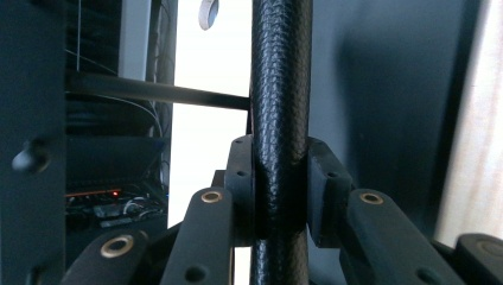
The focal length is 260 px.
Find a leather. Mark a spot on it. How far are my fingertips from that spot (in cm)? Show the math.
Where the fingertips would meet: pixel (273, 159), depth ≈ 11.4 cm
Leather: pixel (281, 17), depth ≈ 8.8 cm
Ahead = object depth − fingertip depth = 8.8 − 11.4 = -2.6 cm
Right of the fingertips ≈ 0.1 cm
Down from the fingertips ≈ -5.0 cm
Straight-line distance = √(ahead² + right² + down²) = √((-2.6)² + 0.1² + (-5.0)²) = 5.6 cm
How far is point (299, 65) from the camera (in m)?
0.090
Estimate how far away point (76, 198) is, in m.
1.693
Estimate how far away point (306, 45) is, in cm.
9.1
